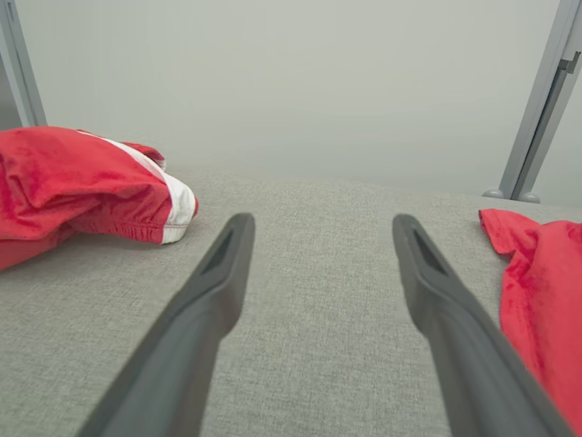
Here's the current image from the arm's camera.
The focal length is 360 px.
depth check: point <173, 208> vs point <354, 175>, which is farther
point <354, 175>
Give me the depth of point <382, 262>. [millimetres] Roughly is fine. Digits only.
280
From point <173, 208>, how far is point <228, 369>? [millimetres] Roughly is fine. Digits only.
130
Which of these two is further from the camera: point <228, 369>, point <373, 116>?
point <373, 116>
